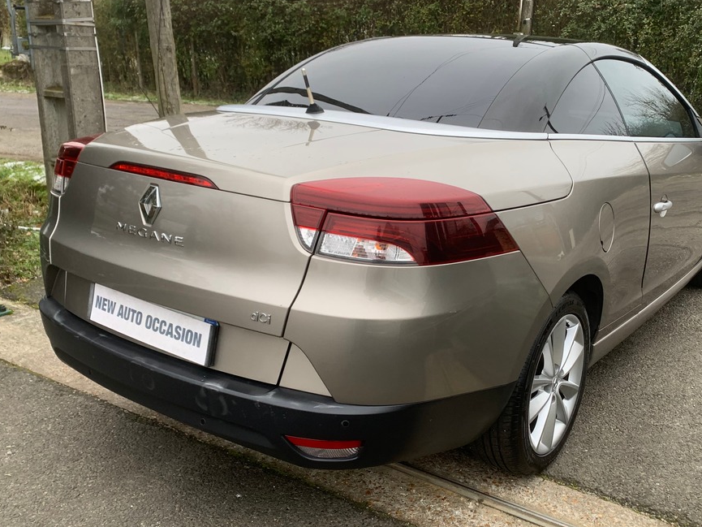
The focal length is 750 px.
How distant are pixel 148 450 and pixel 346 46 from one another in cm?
203

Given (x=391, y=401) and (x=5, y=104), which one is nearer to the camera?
(x=391, y=401)

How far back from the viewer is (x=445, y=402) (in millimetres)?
2092

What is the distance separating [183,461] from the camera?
276cm

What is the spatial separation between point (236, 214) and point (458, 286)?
25.2 inches

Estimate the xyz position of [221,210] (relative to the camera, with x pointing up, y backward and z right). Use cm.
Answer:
(15, -211, -36)

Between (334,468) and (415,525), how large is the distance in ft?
1.57

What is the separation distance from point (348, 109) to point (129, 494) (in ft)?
5.17

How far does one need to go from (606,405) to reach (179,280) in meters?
1.99

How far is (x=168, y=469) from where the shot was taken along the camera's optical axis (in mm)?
2707

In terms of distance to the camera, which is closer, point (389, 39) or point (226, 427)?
point (226, 427)

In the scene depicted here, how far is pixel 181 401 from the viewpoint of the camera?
220 cm

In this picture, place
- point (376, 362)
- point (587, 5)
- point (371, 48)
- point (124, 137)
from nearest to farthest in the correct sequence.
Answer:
point (376, 362) → point (124, 137) → point (371, 48) → point (587, 5)

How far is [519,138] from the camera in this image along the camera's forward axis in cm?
250

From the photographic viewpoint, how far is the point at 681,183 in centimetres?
344

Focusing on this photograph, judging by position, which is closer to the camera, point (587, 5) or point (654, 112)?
point (654, 112)

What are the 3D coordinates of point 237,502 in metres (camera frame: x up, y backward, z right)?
(-0.80, -2.51, -0.38)

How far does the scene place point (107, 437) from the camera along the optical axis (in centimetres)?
294

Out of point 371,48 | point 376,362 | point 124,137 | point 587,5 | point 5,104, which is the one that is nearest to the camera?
point 376,362

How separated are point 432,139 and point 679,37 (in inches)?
448

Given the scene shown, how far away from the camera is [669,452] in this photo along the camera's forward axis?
2800 mm

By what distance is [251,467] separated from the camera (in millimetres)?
2714

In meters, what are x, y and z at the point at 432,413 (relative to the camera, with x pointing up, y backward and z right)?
(-0.42, -2.08, 0.23)
